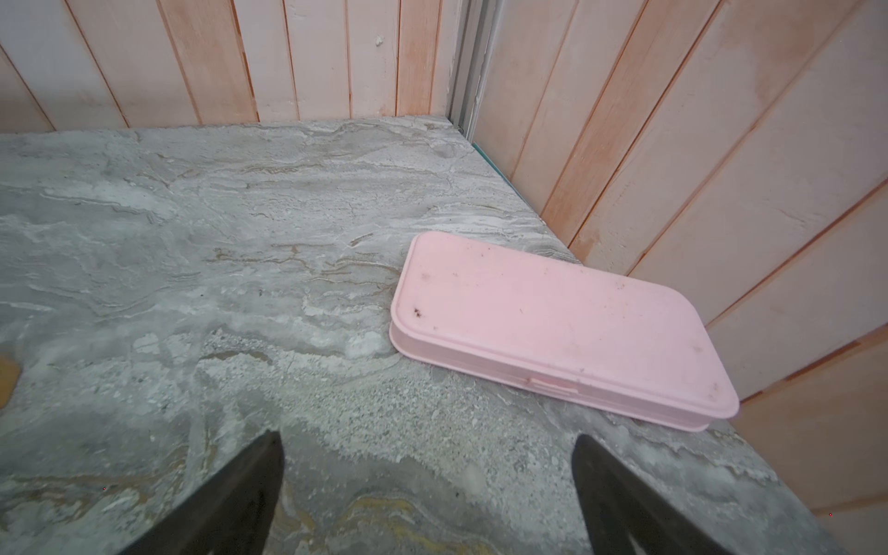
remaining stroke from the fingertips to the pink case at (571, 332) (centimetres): 9.2
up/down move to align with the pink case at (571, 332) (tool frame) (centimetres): down 2.6
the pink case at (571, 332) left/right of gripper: right
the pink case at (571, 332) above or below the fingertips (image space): above
